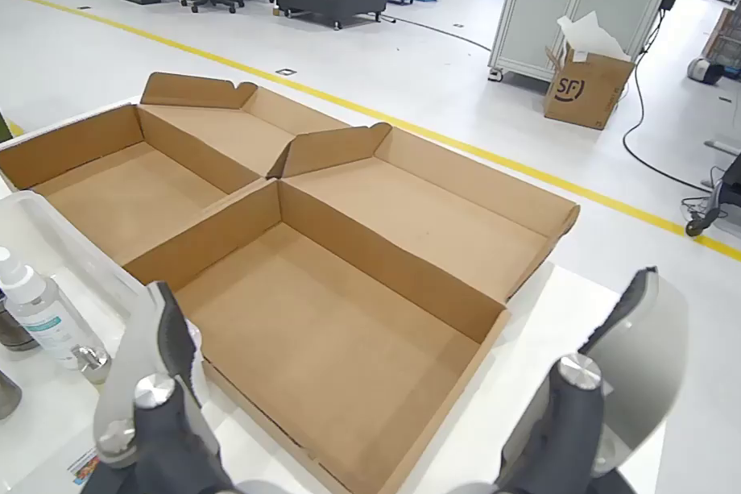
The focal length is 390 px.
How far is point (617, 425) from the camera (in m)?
0.084
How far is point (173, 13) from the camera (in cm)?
322.6
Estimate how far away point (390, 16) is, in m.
3.586
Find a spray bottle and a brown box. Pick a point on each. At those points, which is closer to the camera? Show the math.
Spray bottle: pixel (37, 304), depth ≈ 29.9 cm
Brown box: pixel (345, 271), depth ≈ 47.4 cm
Depths: 29.9 < 47.4
Closer: spray bottle
